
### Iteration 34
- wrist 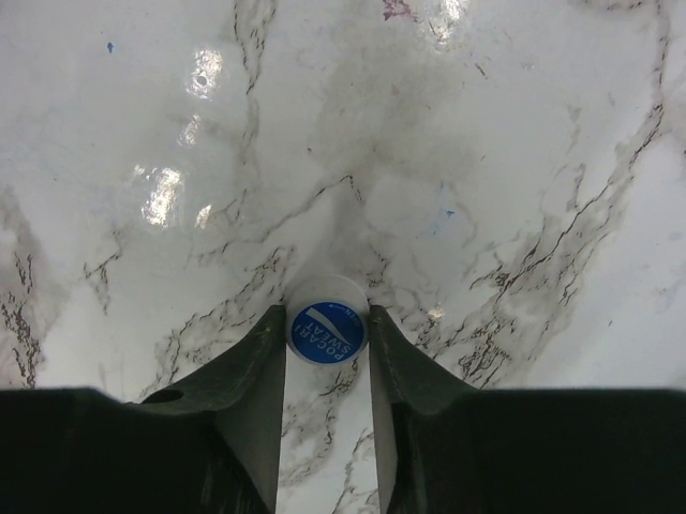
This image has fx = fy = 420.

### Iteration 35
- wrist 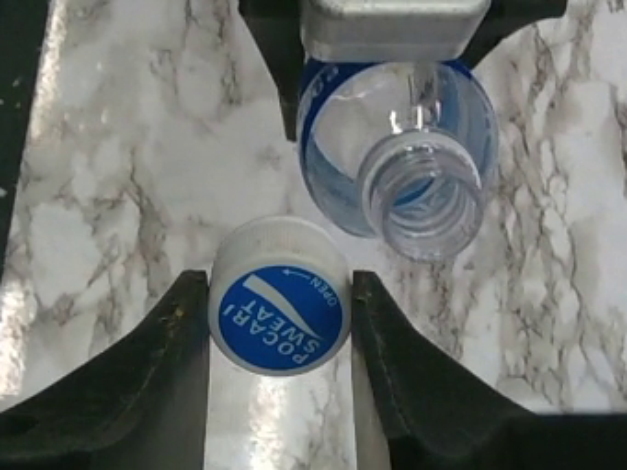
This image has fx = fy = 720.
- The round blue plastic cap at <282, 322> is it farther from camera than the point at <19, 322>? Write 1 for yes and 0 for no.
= 0
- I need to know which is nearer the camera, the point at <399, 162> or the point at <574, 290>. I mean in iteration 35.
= point at <399, 162>
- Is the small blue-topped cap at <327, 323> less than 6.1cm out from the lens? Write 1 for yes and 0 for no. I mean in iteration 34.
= 0
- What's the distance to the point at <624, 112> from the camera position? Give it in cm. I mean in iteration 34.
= 13.0
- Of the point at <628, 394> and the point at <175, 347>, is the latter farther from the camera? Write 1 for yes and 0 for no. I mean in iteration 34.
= 1
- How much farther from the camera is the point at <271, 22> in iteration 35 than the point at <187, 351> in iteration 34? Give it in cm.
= 6.1
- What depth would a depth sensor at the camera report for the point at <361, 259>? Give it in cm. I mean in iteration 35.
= 44.3
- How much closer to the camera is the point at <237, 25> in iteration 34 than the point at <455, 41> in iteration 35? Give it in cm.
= 5.0
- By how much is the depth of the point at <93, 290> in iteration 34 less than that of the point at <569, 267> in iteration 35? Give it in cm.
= 31.5
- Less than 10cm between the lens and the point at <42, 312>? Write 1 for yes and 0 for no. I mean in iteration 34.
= 0
